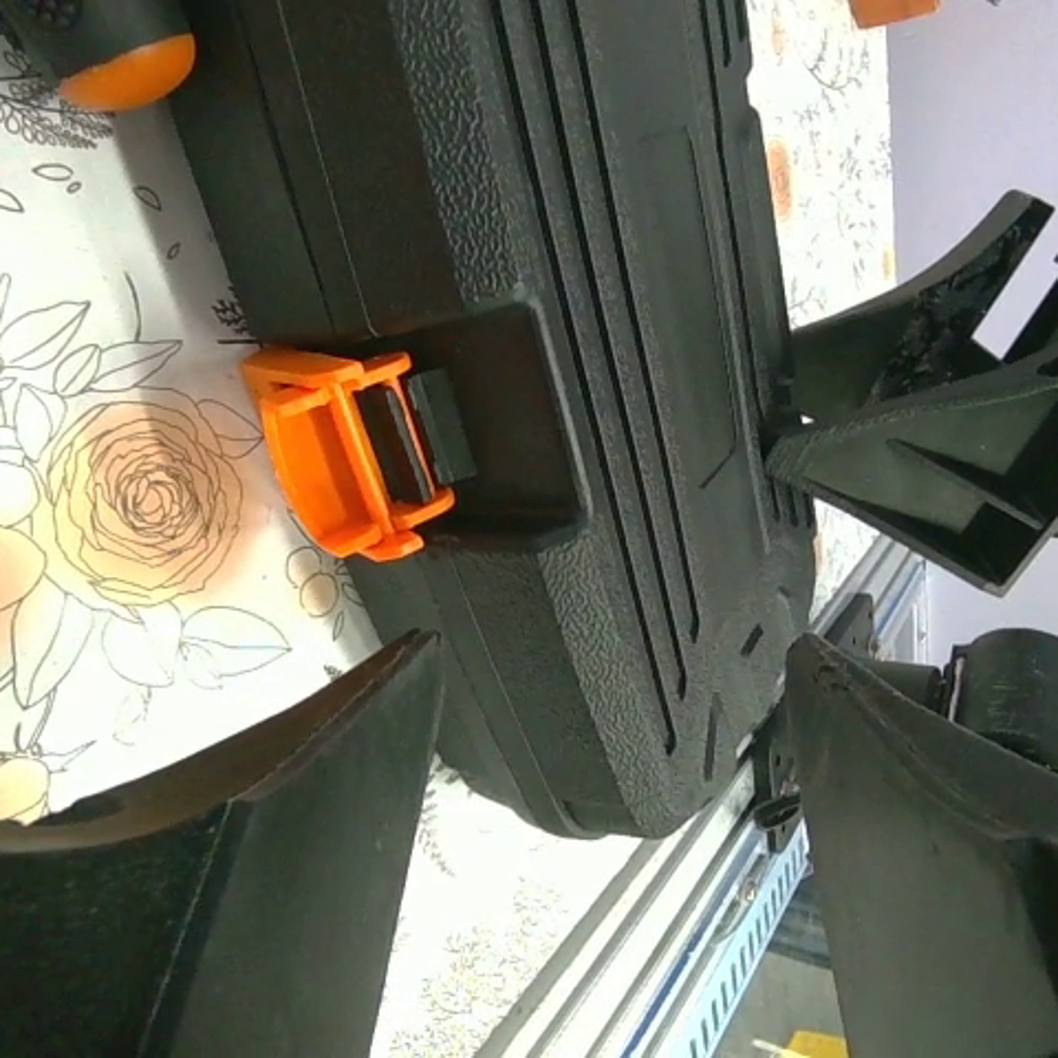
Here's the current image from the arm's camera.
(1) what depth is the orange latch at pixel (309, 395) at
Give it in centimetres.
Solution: 14.4
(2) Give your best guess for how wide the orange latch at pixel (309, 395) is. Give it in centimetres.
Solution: 2.6
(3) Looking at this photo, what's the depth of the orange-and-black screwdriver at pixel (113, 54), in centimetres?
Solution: 12.5
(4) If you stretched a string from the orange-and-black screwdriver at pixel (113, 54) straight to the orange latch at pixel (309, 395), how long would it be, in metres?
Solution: 0.056
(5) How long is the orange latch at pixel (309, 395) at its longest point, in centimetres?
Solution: 3.8
